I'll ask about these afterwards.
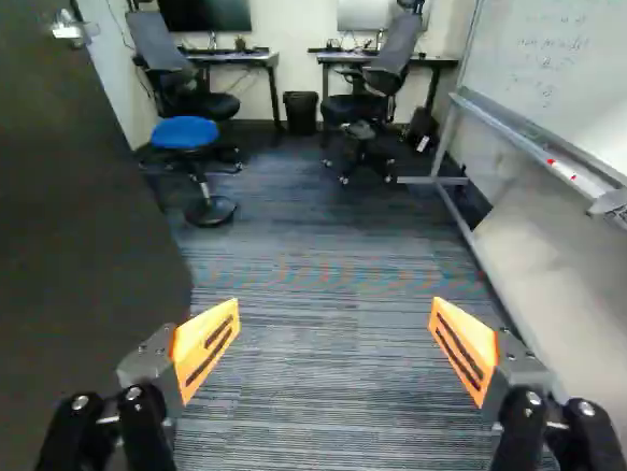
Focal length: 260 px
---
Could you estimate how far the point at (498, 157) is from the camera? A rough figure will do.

158 cm.

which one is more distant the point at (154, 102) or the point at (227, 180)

The point at (154, 102).

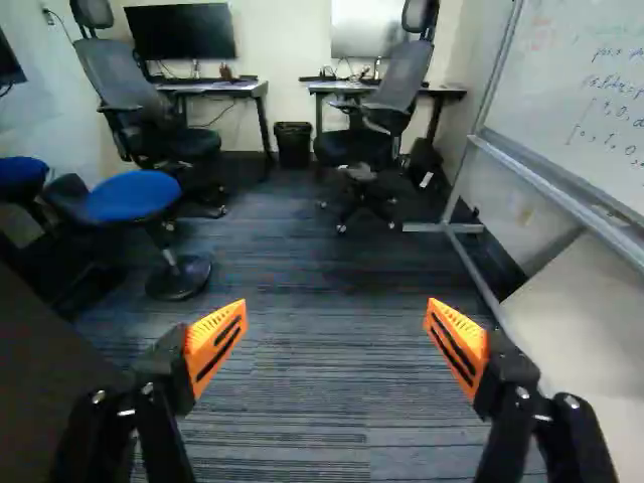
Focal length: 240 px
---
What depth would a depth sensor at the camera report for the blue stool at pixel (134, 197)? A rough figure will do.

91 cm.

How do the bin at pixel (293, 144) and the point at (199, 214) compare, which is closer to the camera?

The point at (199, 214).

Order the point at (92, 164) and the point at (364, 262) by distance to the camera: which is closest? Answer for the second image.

The point at (364, 262).

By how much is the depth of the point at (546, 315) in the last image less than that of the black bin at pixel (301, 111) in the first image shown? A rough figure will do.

187 cm.

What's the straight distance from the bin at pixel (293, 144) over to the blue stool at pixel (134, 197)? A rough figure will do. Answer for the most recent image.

176 cm.

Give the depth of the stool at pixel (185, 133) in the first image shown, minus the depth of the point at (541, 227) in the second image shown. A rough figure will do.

19 cm.

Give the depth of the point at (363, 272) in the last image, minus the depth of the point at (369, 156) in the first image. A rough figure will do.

-98 cm.

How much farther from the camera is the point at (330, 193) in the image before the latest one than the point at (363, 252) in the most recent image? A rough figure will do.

44 cm.

